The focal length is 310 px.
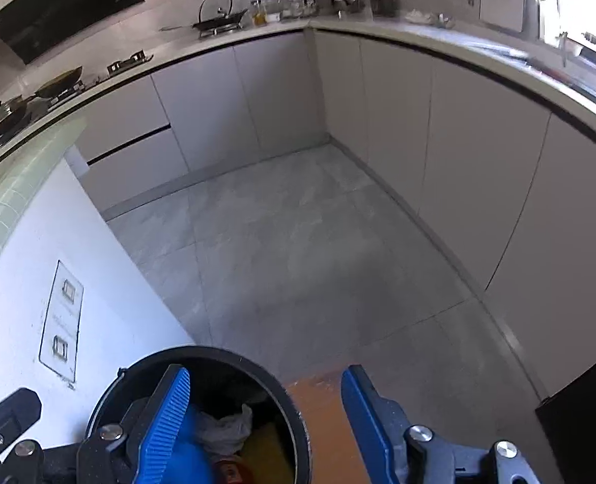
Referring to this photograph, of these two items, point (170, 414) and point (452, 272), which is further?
point (452, 272)

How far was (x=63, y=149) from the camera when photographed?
432 mm

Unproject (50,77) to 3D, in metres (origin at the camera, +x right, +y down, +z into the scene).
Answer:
(-1.488, -1.147, 1.308)

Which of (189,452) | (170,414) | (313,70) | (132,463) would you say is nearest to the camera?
(132,463)

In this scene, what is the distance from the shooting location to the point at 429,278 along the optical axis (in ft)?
3.538

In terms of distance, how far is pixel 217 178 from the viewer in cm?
175.1

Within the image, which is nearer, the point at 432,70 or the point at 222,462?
the point at 222,462

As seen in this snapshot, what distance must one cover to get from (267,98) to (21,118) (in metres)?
1.485

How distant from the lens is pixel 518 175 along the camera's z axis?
62.6cm

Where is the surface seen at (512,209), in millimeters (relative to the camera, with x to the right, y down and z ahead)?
(568, -109, 686)

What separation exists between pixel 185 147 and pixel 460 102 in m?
1.352

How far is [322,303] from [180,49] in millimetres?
1370

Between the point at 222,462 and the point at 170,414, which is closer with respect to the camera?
the point at 170,414

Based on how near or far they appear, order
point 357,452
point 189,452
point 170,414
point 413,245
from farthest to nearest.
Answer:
point 413,245 > point 357,452 > point 189,452 > point 170,414

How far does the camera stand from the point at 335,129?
5.470 feet

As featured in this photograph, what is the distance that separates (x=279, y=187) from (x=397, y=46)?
93.4 cm

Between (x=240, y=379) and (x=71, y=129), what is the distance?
577mm

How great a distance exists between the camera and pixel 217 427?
0.333m

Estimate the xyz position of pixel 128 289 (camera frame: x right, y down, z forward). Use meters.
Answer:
(-0.371, 0.095, 0.610)

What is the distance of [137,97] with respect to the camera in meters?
1.280

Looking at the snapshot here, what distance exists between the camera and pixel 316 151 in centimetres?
180.8

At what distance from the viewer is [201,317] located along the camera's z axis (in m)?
1.082

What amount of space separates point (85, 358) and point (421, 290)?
102.3 cm
